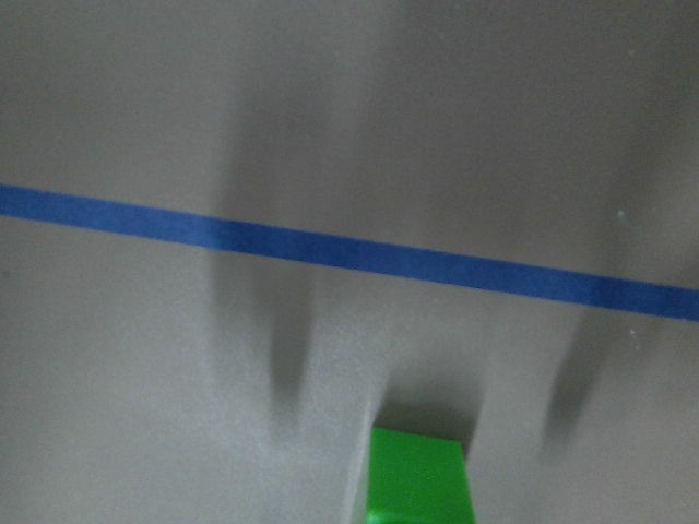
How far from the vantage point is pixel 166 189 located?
0.150 meters

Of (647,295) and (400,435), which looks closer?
(647,295)

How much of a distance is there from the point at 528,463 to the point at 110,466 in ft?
0.490

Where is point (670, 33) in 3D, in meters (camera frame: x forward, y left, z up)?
(0.127, -0.081, 0.057)

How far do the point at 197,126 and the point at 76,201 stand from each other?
0.045m

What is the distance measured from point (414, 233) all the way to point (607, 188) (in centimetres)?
5.5

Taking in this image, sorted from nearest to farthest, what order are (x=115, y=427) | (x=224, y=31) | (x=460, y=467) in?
(x=224, y=31) < (x=460, y=467) < (x=115, y=427)

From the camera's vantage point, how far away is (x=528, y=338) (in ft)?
0.516

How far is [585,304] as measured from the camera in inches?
5.99

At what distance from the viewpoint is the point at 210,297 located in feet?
0.525

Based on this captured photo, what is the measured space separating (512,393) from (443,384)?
0.073 ft

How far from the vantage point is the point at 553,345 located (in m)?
0.157

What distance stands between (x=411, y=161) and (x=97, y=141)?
0.091 meters

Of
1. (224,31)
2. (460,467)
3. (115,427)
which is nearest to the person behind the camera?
(224,31)

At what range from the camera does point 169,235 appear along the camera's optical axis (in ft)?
0.506

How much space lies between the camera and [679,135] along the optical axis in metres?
0.135

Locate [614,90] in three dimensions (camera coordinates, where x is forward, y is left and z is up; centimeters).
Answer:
(13.2, -6.9, 4.5)

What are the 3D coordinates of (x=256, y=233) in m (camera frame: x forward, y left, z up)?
(0.152, 0.029, 0.008)

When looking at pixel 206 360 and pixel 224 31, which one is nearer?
pixel 224 31

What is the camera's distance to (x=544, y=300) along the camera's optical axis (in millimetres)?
153

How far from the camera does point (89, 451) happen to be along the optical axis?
18.3 centimetres

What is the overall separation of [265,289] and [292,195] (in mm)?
31
